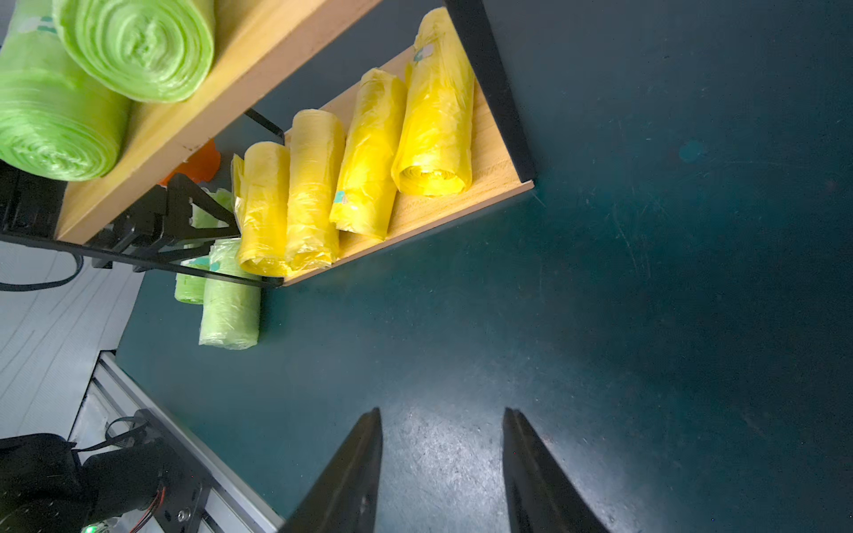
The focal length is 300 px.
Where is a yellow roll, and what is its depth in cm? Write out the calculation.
Pixel: (431, 171)
Opposite edges: (407, 101), (473, 103)
Apparent size = √((473 - 407)² + (103 - 101)²) = 66 px
Actual size ≈ 5.4 cm
Distance = focal length · actual size / apparent size = 300 · 5.4 / 66 = 24.5 cm
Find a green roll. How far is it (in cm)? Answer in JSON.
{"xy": [140, 43], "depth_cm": 11.7}
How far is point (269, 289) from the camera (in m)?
0.358
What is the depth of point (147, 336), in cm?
46.4
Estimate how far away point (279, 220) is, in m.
0.296
